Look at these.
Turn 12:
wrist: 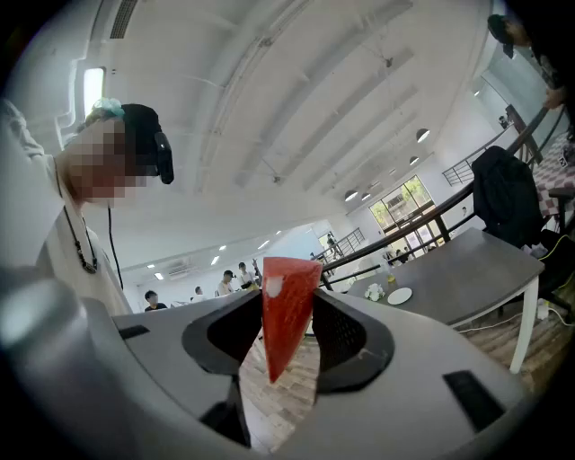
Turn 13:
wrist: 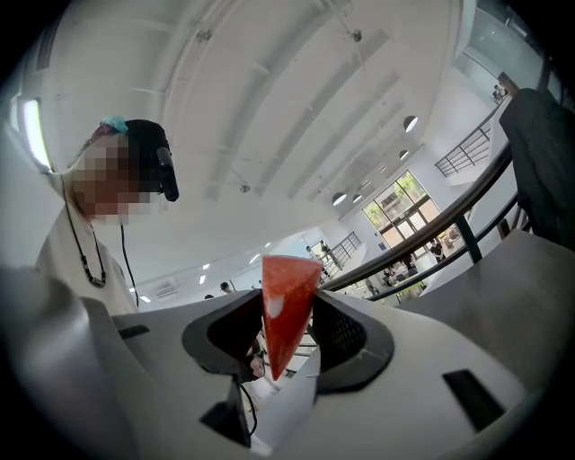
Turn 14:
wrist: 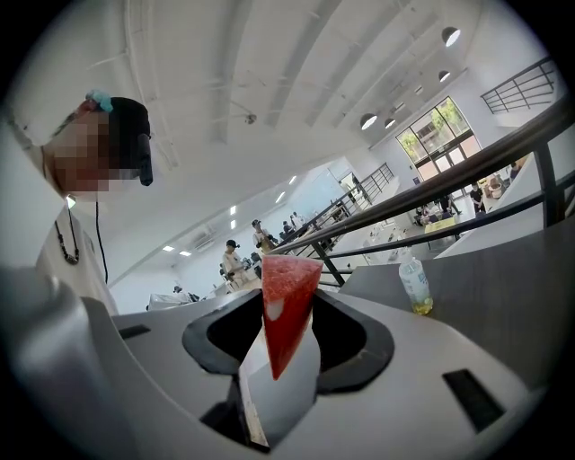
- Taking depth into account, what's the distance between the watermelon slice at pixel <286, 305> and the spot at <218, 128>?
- Roughly 3.15 m.
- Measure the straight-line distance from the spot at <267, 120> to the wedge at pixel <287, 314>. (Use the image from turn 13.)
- Roughly 3.01 m.
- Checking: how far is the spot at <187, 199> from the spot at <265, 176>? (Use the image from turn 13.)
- Roughly 1.98 m.
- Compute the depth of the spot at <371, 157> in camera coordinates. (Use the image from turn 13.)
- Roughly 4.77 m.
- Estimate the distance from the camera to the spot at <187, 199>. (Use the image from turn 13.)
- Roughly 2.46 m.
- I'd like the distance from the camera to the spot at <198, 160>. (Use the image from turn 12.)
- Roughly 1.92 m.
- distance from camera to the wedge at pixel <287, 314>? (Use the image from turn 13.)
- Roughly 0.08 m.
